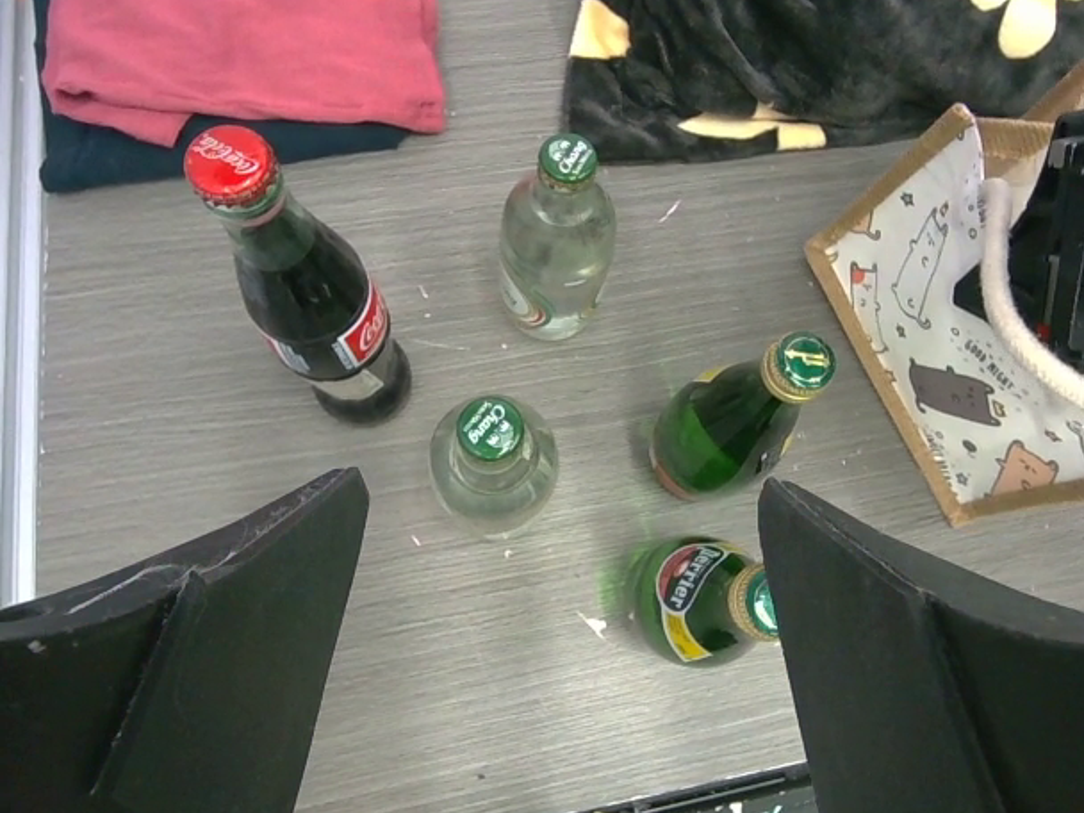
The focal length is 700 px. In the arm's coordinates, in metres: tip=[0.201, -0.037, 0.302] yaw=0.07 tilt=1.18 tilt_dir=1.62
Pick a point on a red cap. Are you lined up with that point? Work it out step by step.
Red cap: pixel (227, 164)
Spot straight below the gripper: (533, 569)
Error right in the image: about -0.105 m
Error up in the image: about 0.108 m
Image right, in the arm's axes = (cos(yaw), sin(yaw)) = (cos(0.07), sin(0.07)) = (0.998, 0.070)
Image up, in the arm's axes = (-sin(yaw), cos(yaw)) = (-0.070, 0.998)
Move = error right * image right + error up * image up = -0.105 * (0.998, 0.070) + 0.108 * (-0.070, 0.998) = (-0.112, 0.100) m
Goal = tip + move = (0.201, -0.037) + (-0.112, 0.100) = (0.089, 0.063) m
Distance to move = sqrt((-0.112)^2 + 0.100^2) = 0.150 m
Lined up (within 0.02 m)? 0.150 >= 0.02, so no
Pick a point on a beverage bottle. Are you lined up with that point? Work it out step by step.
Beverage bottle: pixel (314, 303)
Spot straight below the gripper: (533, 569)
Error right in the image: about -0.097 m
Error up in the image: about 0.095 m
Image right, in the arm's axes = (cos(yaw), sin(yaw)) = (cos(0.07), sin(0.07)) = (0.998, 0.070)
Image up, in the arm's axes = (-sin(yaw), cos(yaw)) = (-0.070, 0.998)
Move = error right * image right + error up * image up = -0.097 * (0.998, 0.070) + 0.095 * (-0.070, 0.998) = (-0.103, 0.088) m
Goal = tip + move = (0.201, -0.037) + (-0.103, 0.088) = (0.098, 0.051) m
Distance to move = sqrt((-0.103)^2 + 0.088^2) = 0.135 m
Lined up (within 0.02 m)? 0.135 >= 0.02, so no
